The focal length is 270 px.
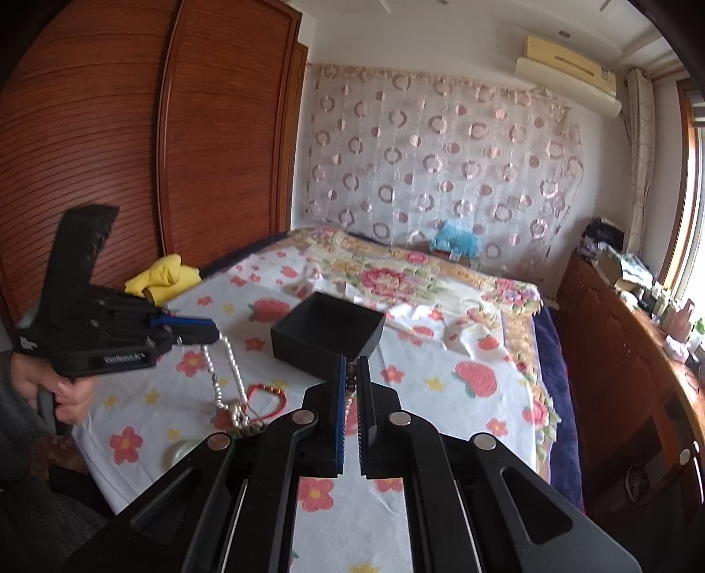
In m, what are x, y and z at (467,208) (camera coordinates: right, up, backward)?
(0.903, 0.690, -1.906)

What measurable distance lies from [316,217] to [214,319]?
2.130 m

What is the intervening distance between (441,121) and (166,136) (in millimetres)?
1815

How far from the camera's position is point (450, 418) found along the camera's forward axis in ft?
1.052

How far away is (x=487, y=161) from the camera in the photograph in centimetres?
165.7

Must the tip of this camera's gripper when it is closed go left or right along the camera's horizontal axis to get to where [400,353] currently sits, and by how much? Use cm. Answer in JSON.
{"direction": "right", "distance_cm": 7.7}

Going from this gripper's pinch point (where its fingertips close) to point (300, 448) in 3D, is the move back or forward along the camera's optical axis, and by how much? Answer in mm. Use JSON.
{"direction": "back", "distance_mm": 59}

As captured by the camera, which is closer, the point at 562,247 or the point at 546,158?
the point at 546,158

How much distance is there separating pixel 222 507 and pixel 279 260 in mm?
1192

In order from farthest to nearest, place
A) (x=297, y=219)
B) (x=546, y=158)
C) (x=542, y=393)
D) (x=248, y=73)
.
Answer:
(x=297, y=219), (x=546, y=158), (x=248, y=73), (x=542, y=393)

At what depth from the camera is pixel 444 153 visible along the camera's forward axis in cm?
176.6

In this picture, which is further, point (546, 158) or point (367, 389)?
point (546, 158)

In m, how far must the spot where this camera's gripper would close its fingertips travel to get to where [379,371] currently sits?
0.274

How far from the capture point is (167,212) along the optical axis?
0.815 metres

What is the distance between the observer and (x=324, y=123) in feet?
6.497

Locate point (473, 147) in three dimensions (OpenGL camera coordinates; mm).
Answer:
(912, 1112, -1654)

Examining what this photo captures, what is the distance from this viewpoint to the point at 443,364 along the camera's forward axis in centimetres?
41.2

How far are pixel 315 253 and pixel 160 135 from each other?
93.2 cm

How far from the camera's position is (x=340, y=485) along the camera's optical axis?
236 millimetres

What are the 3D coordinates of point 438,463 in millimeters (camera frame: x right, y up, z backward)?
(23, -43, -59)

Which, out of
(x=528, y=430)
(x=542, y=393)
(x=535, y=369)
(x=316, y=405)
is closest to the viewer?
(x=316, y=405)

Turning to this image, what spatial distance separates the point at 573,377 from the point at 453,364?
4.921ft

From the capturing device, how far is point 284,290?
102.9 cm

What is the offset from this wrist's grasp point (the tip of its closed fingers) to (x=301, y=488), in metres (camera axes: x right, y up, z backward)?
(-0.053, -0.161, -0.098)

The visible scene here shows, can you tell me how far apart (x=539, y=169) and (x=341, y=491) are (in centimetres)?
218.9

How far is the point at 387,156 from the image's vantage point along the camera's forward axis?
1939 mm

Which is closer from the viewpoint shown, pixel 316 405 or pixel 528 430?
pixel 316 405
